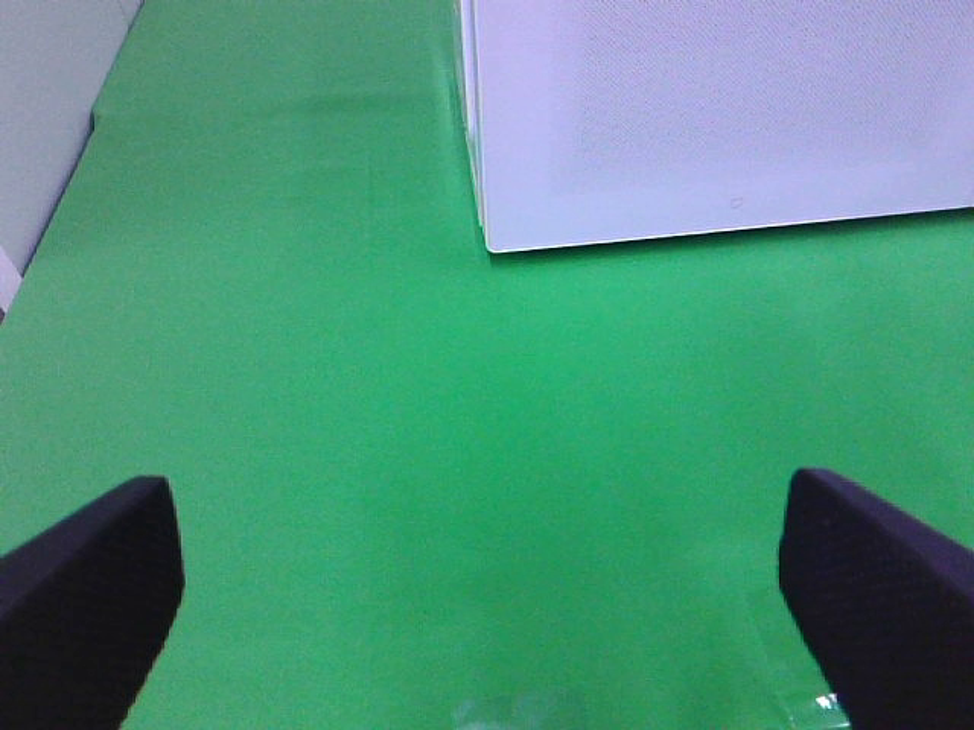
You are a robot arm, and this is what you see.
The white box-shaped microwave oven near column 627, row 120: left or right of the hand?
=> right
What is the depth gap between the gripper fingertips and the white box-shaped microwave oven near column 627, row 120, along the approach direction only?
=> 0.411 metres
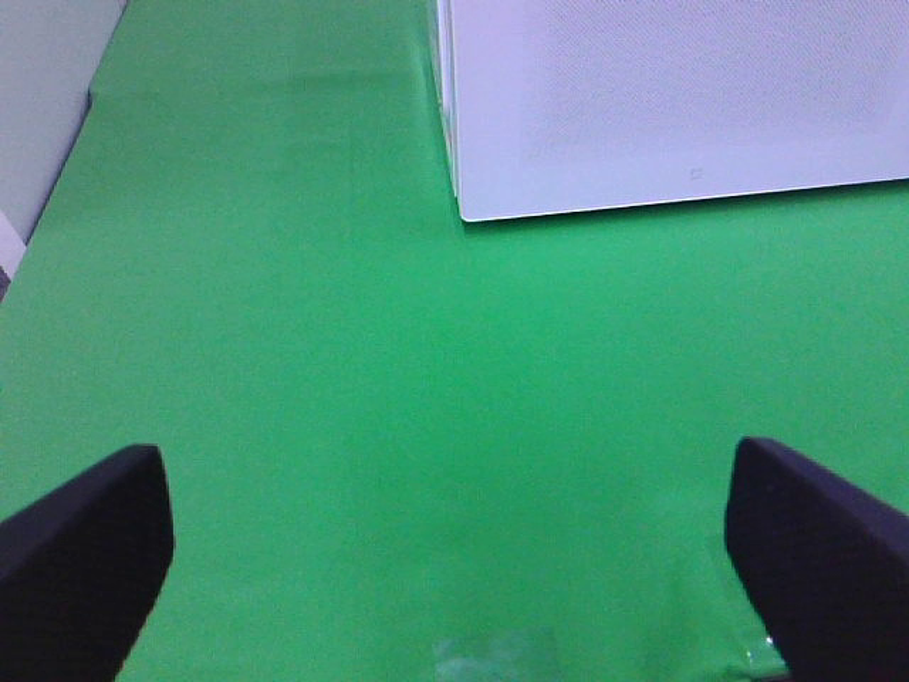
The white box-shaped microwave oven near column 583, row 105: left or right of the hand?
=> right
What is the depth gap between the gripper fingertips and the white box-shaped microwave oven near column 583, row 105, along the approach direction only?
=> 0.387 metres
